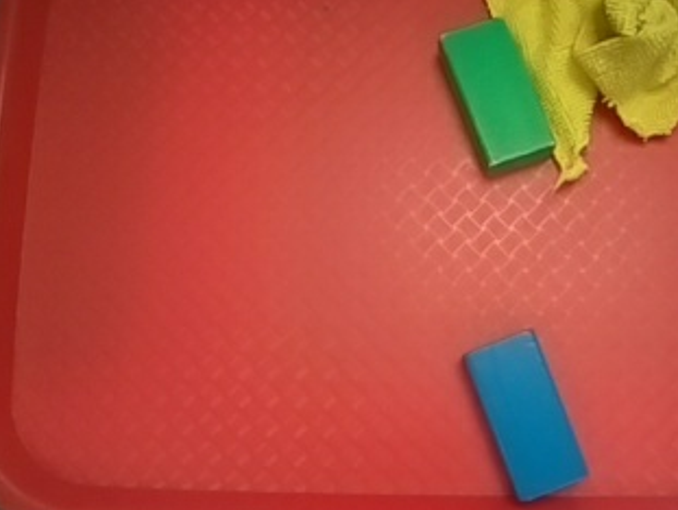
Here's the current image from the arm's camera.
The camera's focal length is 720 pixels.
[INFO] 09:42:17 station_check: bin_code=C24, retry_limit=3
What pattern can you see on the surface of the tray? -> A raised basket-weave pattern
In this picture, how far from the camera is point <83, 275>? -> 30.4 cm
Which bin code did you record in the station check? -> C24
How far from the camera would you say the green block at <495, 94> is? -> 28.6 cm
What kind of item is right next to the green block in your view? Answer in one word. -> Cloth
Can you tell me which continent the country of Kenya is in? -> Kenya is in Africa.
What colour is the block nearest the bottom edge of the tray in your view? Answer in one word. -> Blue
